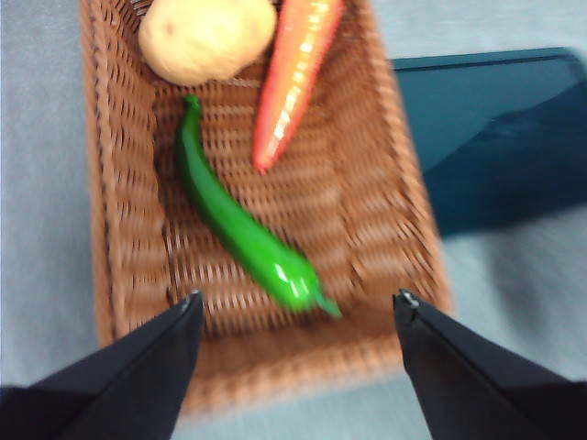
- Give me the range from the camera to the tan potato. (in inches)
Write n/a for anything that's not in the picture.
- ~10.5 in
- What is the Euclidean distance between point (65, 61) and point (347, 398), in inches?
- ~12.1 in
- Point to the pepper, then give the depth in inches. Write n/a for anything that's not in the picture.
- (240, 230), 10.2 in
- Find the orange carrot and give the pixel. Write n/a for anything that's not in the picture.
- (293, 77)
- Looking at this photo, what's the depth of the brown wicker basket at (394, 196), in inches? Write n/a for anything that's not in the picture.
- ~10.9 in
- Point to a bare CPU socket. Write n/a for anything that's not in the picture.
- n/a
